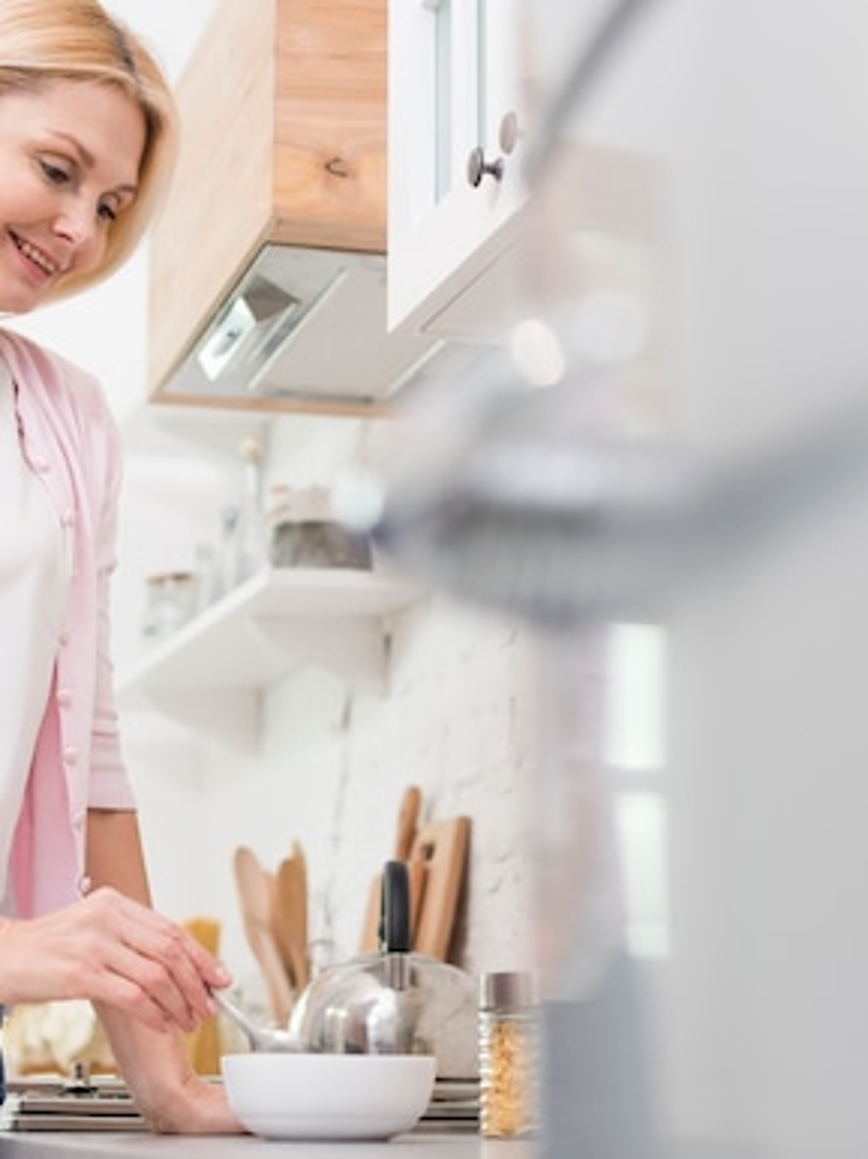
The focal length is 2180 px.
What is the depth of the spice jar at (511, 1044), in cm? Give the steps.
Edge pixels: (507, 970), (507, 1138)
Actual size across the line of sight ≈ 10.9 cm
Size in pixels = 1138 - 970 = 168 px
Depth = focal length · actual size / size in pixels = 2180 · 10.9 / 168 = 141.4 cm
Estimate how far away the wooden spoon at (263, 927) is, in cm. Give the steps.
Edge pixels: (245, 846), (284, 1022)
Actual size across the line of sight ≈ 24.3 cm
Size in pixels = √((284 - 245)² + (1022 - 846)²) = 180 px
Depth = focal length · actual size / size in pixels = 2180 · 24.3 / 180 = 294.3 cm
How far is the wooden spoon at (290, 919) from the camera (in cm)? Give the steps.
Edge pixels: (290, 848), (295, 995)
Actual size across the line of sight ≈ 19.5 cm
Size in pixels = √((295 - 290)² + (995 - 848)²) = 147 px
Depth = focal length · actual size / size in pixels = 2180 · 19.5 / 147 = 289.2 cm
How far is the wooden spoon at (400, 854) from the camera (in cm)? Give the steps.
Edge pixels: (411, 784), (373, 949)
Actual size across the line of sight ≈ 19.8 cm
Size in pixels = √((411 - 373)² + (949 - 784)²) = 169 px
Depth = focal length · actual size / size in pixels = 2180 · 19.8 / 169 = 255.4 cm
